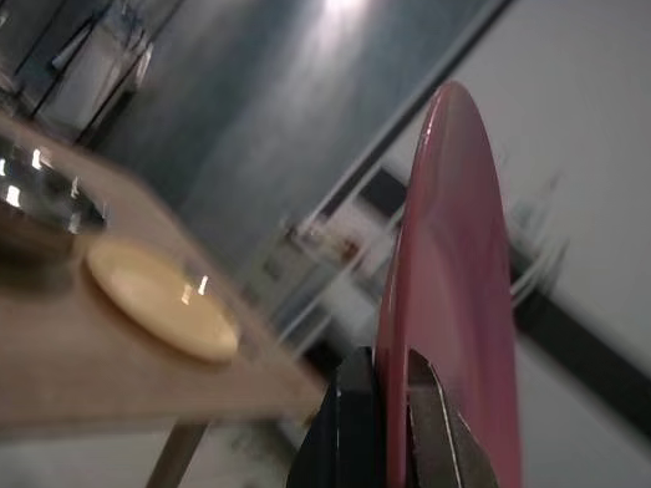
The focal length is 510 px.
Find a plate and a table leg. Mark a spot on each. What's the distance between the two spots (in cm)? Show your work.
Plate: at (172, 304), depth ≈ 57.6 cm
Table leg: at (186, 435), depth ≈ 79.1 cm
Offset across the image ≈ 21.4 cm
Depth offset = 79.1 − 57.6 = 21.5 cm
Total distance = √(offset across the image² + depth offset²) = √(21.4² + 21.5²) = 30.3 cm
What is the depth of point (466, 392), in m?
0.196
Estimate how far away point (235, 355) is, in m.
0.627
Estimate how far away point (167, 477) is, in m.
0.804
